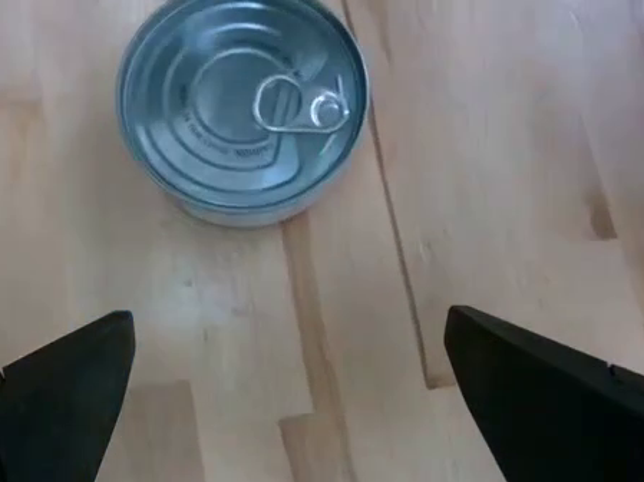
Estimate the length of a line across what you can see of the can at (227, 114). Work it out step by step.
Actual size: about 8.5 cm
Opposite edges: (118, 114), (366, 114)
Size in the image = 366 - 118 = 248 px
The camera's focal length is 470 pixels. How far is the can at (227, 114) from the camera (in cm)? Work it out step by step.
Distance = focal length * actual size / size in the image = 470 * 8.5 / 248 = 16.1 cm
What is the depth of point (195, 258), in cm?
18.4
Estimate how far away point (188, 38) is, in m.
0.165
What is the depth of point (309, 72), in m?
0.164
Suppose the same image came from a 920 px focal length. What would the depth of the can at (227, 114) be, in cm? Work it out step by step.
Distance = focal length * actual size / size in the image = 920 * 8.5 / 248 = 31.5 cm
